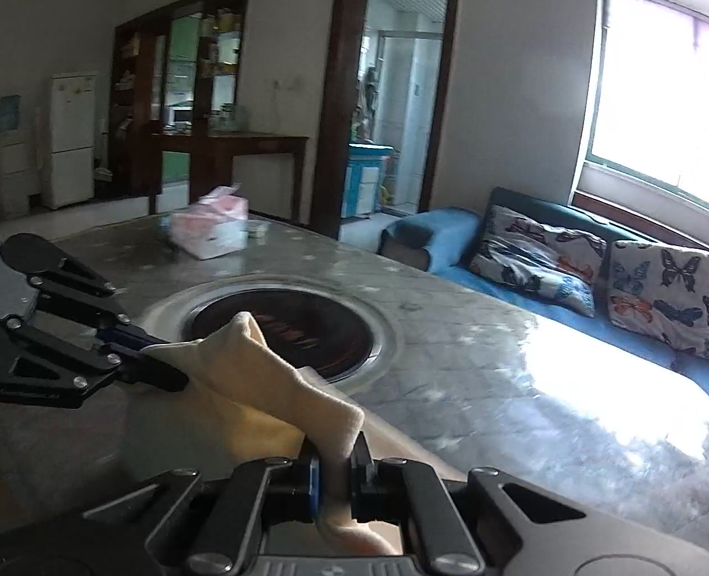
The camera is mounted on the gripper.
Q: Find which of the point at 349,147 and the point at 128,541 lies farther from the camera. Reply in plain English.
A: the point at 349,147
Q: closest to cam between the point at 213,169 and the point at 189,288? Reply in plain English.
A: The point at 189,288 is closest.
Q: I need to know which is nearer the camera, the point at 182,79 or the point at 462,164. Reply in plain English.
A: The point at 462,164.
